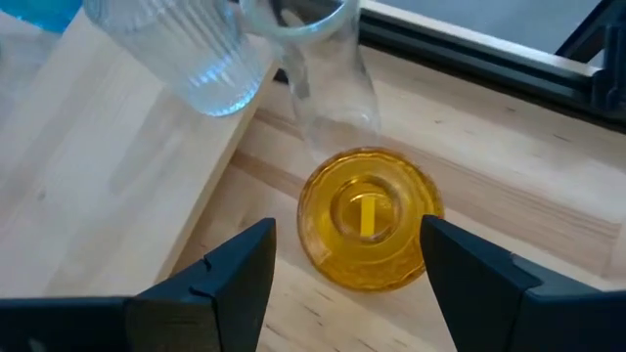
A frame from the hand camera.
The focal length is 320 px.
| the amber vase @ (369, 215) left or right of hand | right |
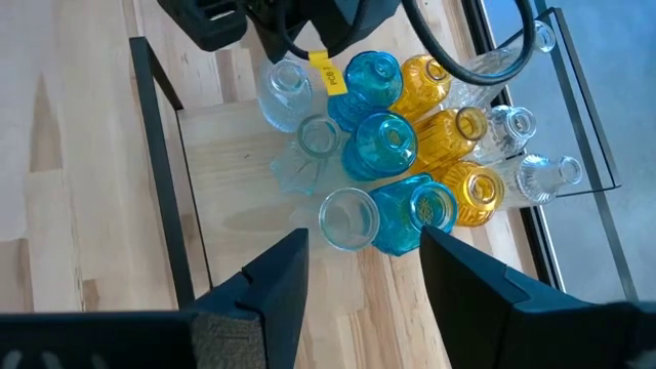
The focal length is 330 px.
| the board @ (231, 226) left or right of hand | left |
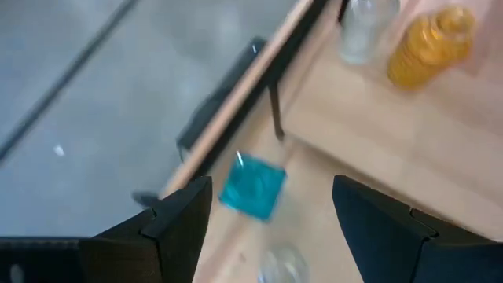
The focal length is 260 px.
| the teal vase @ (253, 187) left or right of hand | left |
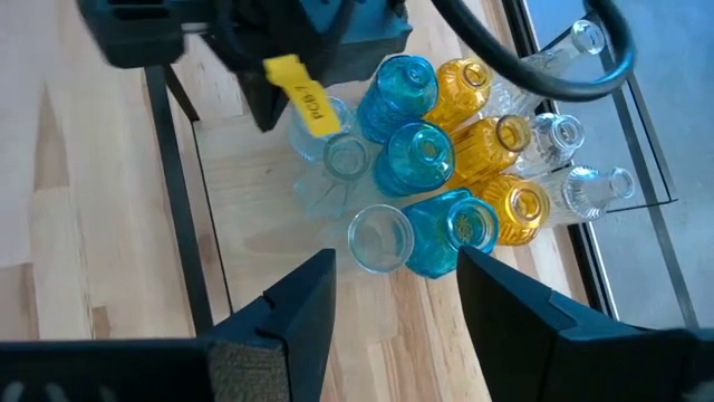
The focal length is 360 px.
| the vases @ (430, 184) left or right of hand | right |
